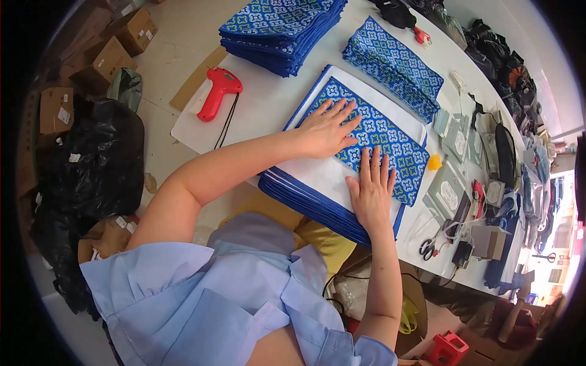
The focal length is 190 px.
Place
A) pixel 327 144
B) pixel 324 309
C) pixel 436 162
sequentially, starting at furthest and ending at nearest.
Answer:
1. pixel 436 162
2. pixel 327 144
3. pixel 324 309

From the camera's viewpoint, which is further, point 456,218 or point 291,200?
point 456,218

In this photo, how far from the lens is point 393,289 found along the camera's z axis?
27.5cm

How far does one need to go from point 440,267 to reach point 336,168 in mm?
473

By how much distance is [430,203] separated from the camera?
41.3cm

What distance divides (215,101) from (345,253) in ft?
1.769

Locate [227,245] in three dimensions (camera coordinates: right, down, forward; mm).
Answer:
(-168, 151, 379)

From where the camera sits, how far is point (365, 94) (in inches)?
14.89

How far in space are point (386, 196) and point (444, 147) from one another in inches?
12.02

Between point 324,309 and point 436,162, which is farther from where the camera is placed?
point 436,162

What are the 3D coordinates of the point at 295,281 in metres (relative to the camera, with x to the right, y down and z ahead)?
(-0.010, 0.158, 0.259)

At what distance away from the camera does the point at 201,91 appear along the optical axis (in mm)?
336

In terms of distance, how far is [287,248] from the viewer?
1.361 feet

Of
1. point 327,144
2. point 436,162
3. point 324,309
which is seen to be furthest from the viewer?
point 436,162

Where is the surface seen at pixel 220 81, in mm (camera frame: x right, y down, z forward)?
(-172, -204, 333)

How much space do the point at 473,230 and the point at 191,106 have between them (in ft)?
3.042

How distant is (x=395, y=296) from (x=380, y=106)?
0.403 meters

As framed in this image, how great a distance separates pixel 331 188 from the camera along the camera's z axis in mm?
345

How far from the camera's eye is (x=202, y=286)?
0.478ft

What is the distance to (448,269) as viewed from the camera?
0.408 metres

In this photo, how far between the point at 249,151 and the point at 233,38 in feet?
0.722

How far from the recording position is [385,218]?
304 millimetres
